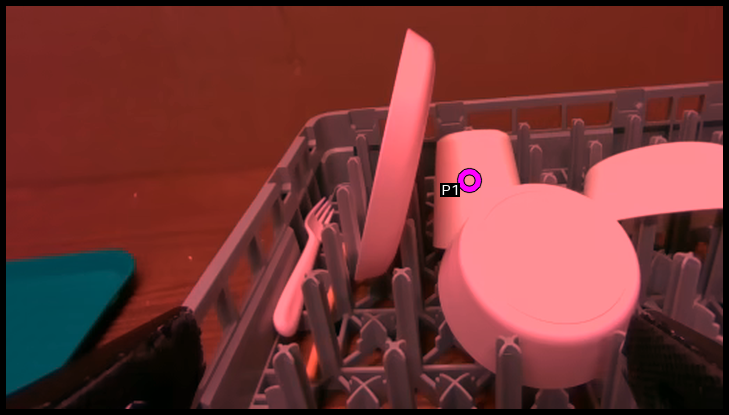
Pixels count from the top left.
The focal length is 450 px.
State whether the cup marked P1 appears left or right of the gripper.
right
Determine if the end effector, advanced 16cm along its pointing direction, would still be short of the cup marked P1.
yes
